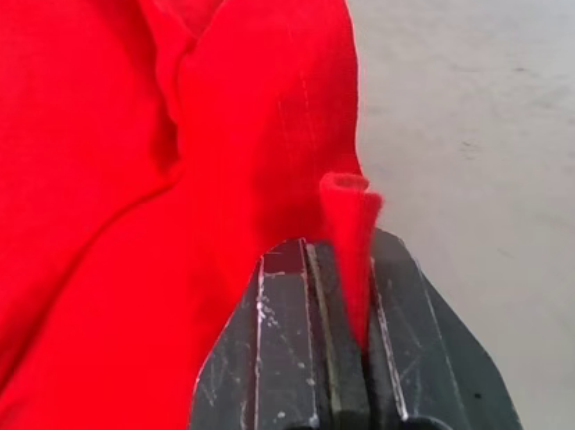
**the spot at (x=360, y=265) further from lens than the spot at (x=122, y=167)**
No

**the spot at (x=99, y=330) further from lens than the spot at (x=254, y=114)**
Yes

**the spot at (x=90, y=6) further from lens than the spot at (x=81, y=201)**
Yes

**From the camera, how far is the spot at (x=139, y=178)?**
~135 mm

